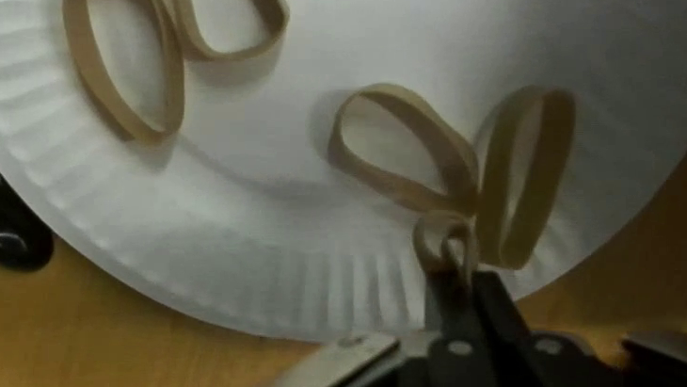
Give the 3D distance separating the spot at pixel column 357, row 72 and the spot at pixel column 16, row 319. [inches]
~6 inches
Give the 3D distance separating the spot at pixel column 456, row 53 and the spot at pixel column 17, row 212. [inches]
~6 inches
Give the 3D distance separating the spot at pixel column 235, row 72 and the spot at pixel column 300, row 233. [inches]
~2 inches
